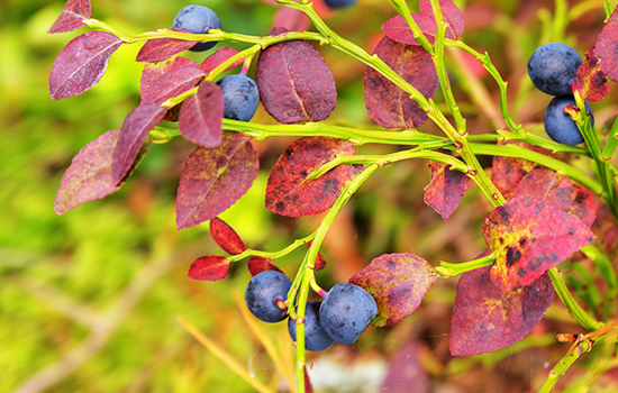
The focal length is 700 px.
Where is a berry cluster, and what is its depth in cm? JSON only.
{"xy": [317, 314], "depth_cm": 10.2}
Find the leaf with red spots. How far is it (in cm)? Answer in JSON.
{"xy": [530, 239], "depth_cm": 9.4}
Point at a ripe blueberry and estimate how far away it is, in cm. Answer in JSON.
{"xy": [346, 312], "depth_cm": 9.4}
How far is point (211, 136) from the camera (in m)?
0.08
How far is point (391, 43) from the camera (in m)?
0.11
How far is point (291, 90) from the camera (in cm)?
10.2
